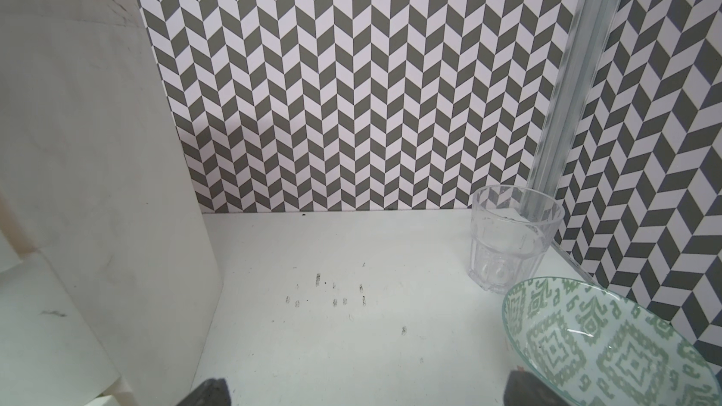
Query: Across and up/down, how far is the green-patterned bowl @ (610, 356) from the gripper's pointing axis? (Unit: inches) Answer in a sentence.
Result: Go 7.9 in to the right and 3.9 in down.
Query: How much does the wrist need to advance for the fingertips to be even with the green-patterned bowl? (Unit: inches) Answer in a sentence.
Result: It's 3.7 in.
